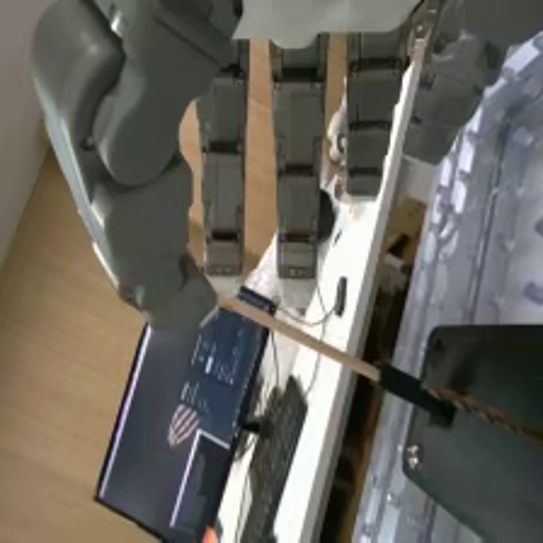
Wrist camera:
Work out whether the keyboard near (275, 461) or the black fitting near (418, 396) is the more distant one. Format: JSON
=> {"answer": "keyboard"}
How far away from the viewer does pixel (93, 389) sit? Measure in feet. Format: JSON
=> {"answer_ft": 8.0}
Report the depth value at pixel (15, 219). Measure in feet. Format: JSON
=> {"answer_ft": 8.0}
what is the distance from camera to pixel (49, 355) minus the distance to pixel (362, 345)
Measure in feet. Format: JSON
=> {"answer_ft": 6.0}
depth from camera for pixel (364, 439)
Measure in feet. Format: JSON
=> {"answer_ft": 5.7}
